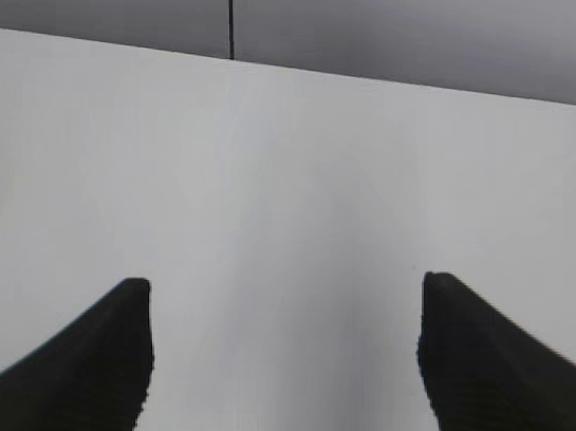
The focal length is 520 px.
Point (274, 233) appears at a camera distance of 0.353 meters.
From where the picture was taken, point (166, 129) is about 0.386 meters away.
The distance between the lens and point (391, 383) is 0.316 meters.
